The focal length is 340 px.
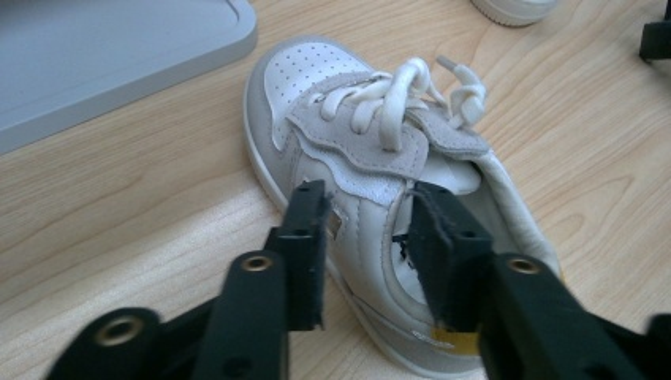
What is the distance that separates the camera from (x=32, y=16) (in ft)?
0.575

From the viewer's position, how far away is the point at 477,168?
0.104 m

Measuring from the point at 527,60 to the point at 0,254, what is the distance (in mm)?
302

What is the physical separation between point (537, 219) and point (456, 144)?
117mm

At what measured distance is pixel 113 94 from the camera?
166mm

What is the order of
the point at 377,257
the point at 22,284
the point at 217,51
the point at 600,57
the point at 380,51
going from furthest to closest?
the point at 600,57, the point at 380,51, the point at 217,51, the point at 22,284, the point at 377,257

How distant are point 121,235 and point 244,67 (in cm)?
10.8

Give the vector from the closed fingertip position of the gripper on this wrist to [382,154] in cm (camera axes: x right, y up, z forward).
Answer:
(0.3, 1.7, -1.8)

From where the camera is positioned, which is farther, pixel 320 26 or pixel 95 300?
pixel 320 26

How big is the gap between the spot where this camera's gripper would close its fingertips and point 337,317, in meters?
0.058

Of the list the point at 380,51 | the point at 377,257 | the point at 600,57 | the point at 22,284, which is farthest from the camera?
the point at 600,57

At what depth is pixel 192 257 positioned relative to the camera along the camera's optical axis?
148mm

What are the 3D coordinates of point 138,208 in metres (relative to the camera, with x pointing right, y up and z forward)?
(-0.088, -0.008, 0.153)

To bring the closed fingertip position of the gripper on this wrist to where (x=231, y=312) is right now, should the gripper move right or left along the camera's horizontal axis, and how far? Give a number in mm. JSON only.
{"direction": "left", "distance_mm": 27}

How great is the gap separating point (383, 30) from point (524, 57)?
9.8 centimetres

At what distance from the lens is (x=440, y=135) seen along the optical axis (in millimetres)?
92

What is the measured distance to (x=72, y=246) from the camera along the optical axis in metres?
0.143

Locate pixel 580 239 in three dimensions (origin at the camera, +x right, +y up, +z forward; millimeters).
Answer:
(129, -26, 180)

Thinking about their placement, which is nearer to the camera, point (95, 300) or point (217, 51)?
point (95, 300)

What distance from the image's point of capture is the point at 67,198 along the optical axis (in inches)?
5.92

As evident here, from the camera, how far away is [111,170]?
0.519 ft

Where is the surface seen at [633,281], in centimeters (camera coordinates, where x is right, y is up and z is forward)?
(15.3, -4.7, 17.5)

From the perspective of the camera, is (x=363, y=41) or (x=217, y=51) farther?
(x=363, y=41)

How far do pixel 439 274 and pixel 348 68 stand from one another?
9.7 cm

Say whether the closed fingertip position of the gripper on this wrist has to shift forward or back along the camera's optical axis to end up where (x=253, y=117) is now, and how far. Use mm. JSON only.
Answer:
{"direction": "forward", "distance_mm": 34}

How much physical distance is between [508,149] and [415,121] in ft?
0.408

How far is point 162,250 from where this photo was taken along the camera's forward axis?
0.147m
